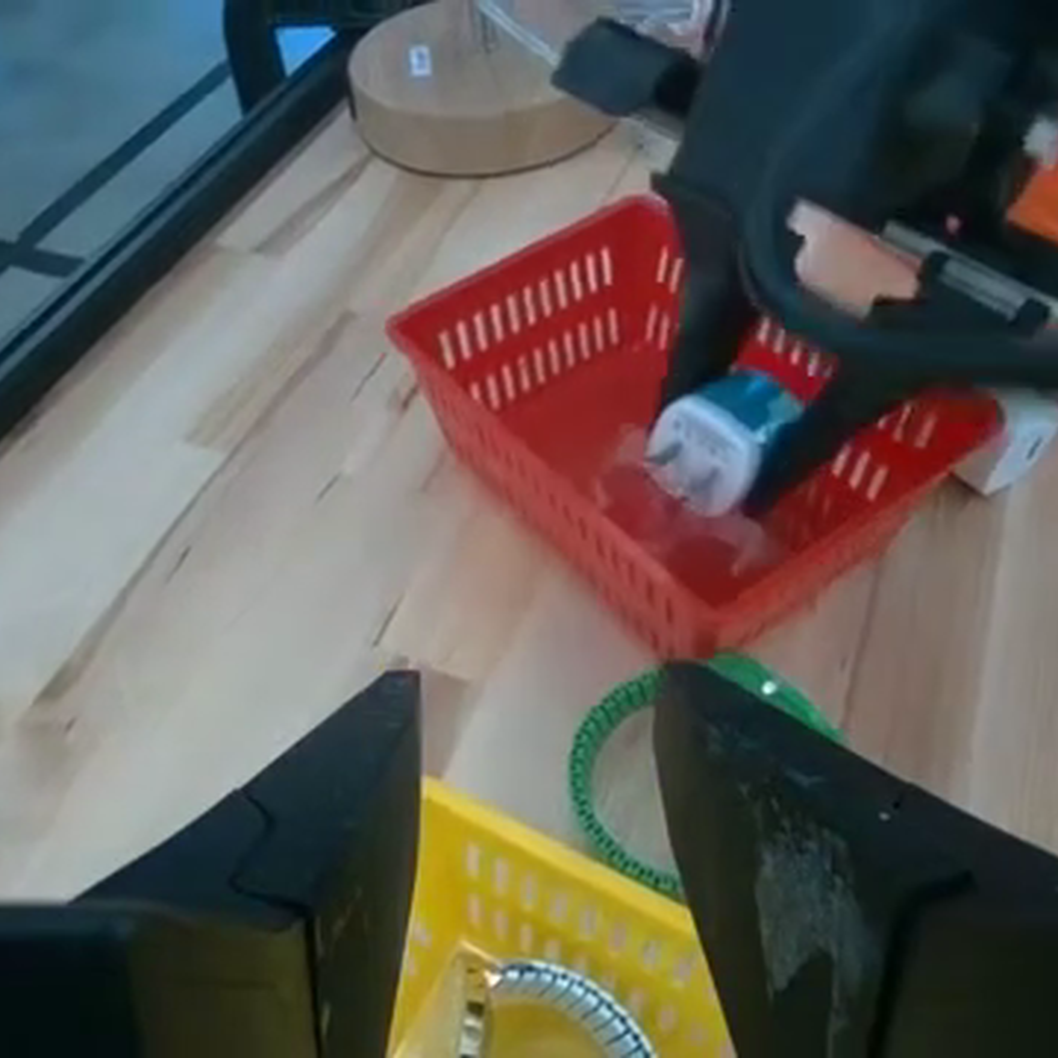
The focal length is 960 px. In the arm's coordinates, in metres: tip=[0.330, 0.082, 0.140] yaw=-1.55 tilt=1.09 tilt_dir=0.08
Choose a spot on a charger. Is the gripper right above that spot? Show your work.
Charger: pixel (721, 454)
Going straight down, the gripper lands at: (577, 1018)
Gap right in the image: about 0.050 m
Gap up in the image: about 0.128 m
Image right, in the arm's axes = (cos(yaw), sin(yaw)) = (cos(-1.55), sin(-1.55)) = (0.021, -1.000)
Image up, in the arm's axes = (-sin(yaw), cos(yaw)) = (1.000, 0.021)
Move = gap right * image right + gap up * image up = 0.050 * (0.021, -1.000) + 0.128 * (1.000, 0.021) = (0.129, -0.047) m
Goal = tip + move = (0.330, 0.082) + (0.129, -0.047) = (0.459, 0.035) m
Distance to move = sqrt(0.129^2 + (-0.047)^2) = 0.137 m
Lined up (within 0.02 m)? 0.137 >= 0.02, so no
